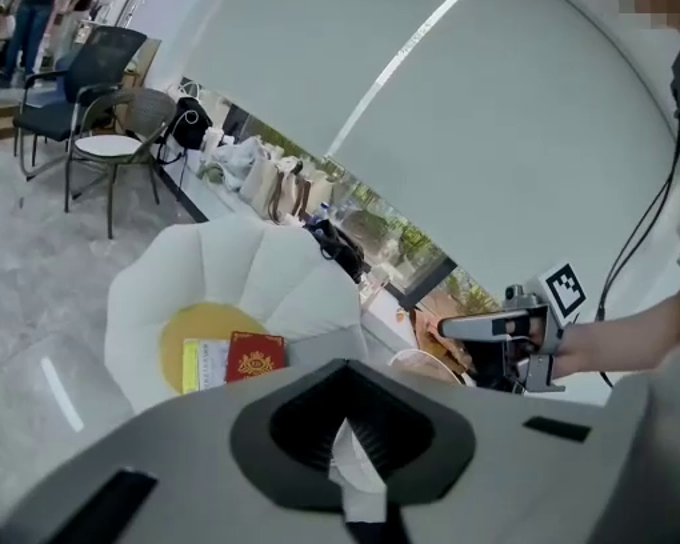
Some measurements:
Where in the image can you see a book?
column 255, row 359
